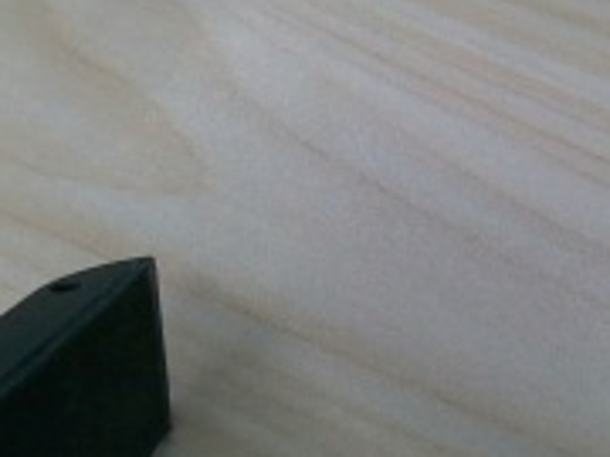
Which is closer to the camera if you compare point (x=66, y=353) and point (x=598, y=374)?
point (x=66, y=353)
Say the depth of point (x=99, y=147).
12.4 cm
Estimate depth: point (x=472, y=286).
10.2 cm
